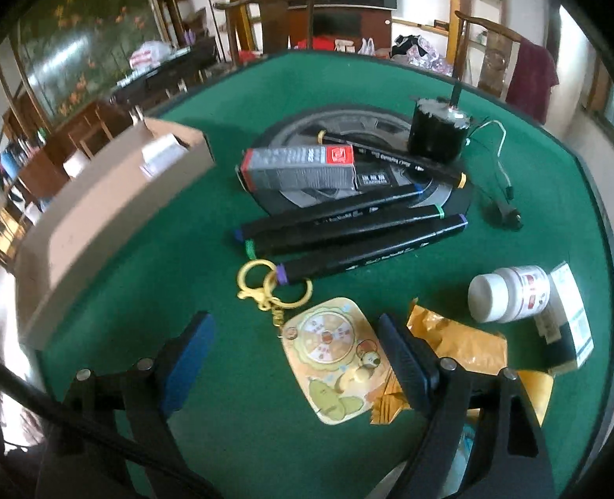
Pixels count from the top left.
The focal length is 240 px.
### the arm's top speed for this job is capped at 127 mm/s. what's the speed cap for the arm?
127 mm/s

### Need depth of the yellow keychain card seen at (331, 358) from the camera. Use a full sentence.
The estimated depth of the yellow keychain card seen at (331, 358) from the camera is 4.5 inches.

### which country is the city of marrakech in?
morocco

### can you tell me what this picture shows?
a green table with markers, a keychain card, a small white bottle, a shiny wrapper and some boxes on it, with a robot gripper in front and chairs in the background.

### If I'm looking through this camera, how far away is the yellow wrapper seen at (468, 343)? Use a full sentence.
The yellow wrapper seen at (468, 343) has a depth from the camera of 3.6 inches.

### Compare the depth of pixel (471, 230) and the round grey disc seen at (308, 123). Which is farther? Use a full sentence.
Of pixel (471, 230) and the round grey disc seen at (308, 123), the more remote from the camera is the round grey disc seen at (308, 123).

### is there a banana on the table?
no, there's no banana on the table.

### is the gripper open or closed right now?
it's open

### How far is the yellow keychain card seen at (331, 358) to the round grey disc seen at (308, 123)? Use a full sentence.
The estimated distance from the round grey disc seen at (308, 123) to the yellow keychain card seen at (331, 358) is 9.4 inches.

